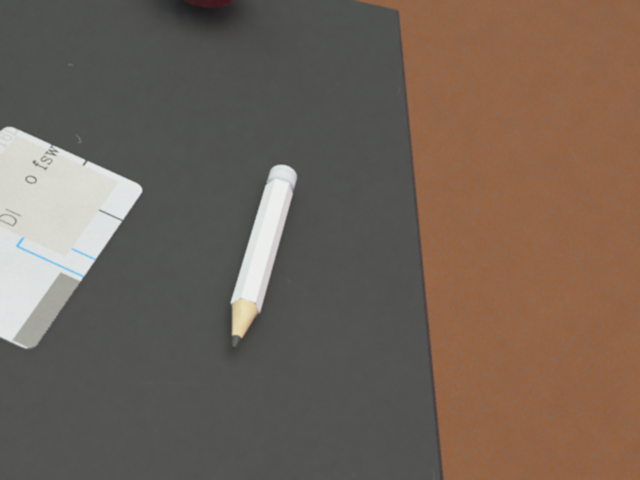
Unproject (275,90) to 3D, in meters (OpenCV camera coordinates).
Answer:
(-0.018, -0.059, 0.550)

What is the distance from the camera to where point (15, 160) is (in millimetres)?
483

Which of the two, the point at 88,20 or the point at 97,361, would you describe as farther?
the point at 88,20

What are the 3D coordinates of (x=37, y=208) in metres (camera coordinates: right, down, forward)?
(-0.095, -0.011, 0.471)

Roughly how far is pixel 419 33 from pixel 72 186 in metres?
1.504

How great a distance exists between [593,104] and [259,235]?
1529 mm

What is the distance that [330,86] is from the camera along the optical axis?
22.11 inches

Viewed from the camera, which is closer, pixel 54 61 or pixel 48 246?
pixel 48 246

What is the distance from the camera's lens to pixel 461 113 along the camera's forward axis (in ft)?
6.054

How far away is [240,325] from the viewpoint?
1.481ft

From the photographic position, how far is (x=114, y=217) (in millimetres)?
478

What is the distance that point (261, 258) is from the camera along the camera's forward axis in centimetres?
47.2

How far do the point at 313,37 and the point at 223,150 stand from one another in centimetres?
8.8

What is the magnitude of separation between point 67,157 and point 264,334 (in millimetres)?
97

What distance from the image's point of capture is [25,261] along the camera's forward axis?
45.3 cm

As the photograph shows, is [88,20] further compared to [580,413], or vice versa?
[580,413]

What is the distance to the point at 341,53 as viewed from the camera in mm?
579
